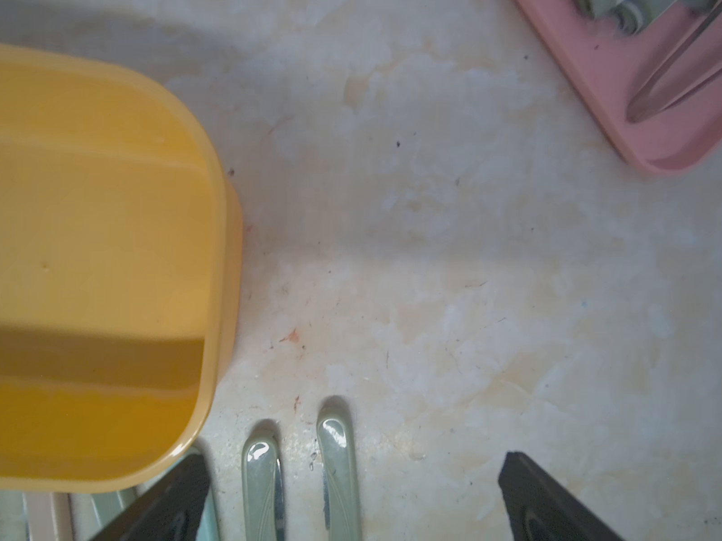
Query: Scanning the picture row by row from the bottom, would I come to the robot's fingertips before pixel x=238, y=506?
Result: No.
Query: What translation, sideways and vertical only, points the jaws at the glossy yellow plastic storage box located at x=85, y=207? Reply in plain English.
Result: The sideways and vertical offset from the gripper's axis to the glossy yellow plastic storage box located at x=85, y=207 is 6.2 inches left and 1.8 inches up.
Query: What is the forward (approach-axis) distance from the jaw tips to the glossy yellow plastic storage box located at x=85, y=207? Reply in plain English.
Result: The along-axis distance from the fingertips to the glossy yellow plastic storage box located at x=85, y=207 works out to 4.3 inches.
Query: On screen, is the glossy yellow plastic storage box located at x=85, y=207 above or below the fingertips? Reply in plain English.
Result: In the shot, the glossy yellow plastic storage box located at x=85, y=207 is above the fingertips.
